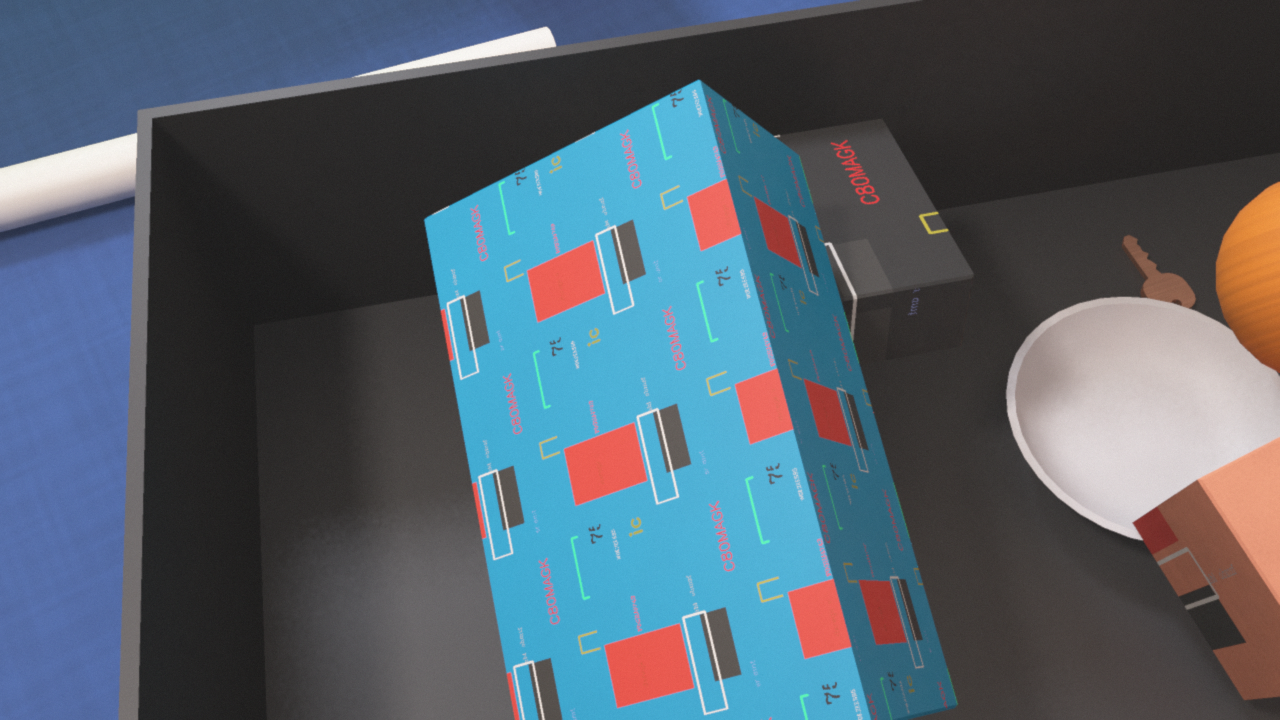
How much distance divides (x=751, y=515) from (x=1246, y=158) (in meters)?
0.359

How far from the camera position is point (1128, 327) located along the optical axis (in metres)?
0.475

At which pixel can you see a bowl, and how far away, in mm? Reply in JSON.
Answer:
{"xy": [1135, 404], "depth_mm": 467}

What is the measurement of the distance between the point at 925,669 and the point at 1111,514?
158mm

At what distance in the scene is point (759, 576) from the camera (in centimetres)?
29.0

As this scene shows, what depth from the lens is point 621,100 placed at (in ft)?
1.431

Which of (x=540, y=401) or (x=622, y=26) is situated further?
(x=622, y=26)

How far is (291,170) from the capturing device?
0.433 m

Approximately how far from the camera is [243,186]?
435 millimetres

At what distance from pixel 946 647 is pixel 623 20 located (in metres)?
0.330

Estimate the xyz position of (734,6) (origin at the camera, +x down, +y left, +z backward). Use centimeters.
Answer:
(-16.9, -4.5, -59.9)

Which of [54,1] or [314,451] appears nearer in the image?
[314,451]

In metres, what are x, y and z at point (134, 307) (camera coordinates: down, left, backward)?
(-0.015, 0.145, -0.361)

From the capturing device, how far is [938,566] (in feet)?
1.438

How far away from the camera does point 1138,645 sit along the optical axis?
0.421 m

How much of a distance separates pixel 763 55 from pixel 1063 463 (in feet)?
0.595

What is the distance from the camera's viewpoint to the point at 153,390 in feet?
1.158

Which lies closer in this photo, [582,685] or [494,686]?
[582,685]
